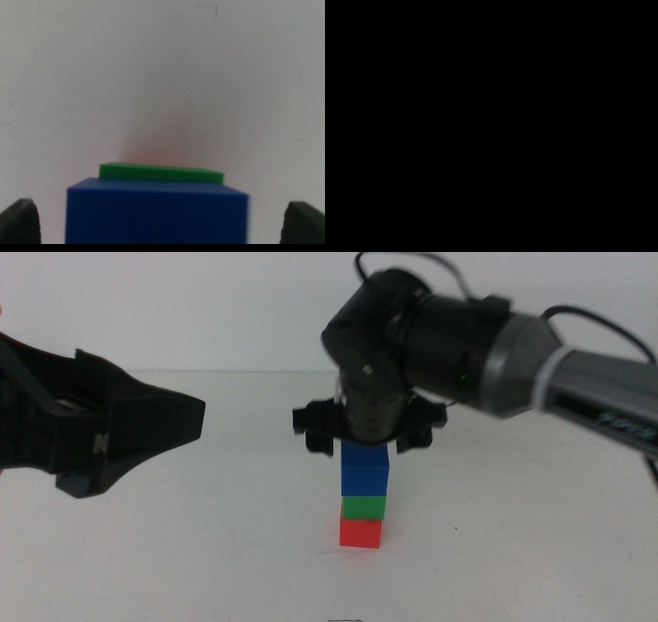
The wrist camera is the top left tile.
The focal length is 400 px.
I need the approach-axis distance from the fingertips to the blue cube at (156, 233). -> 0.006m ahead.
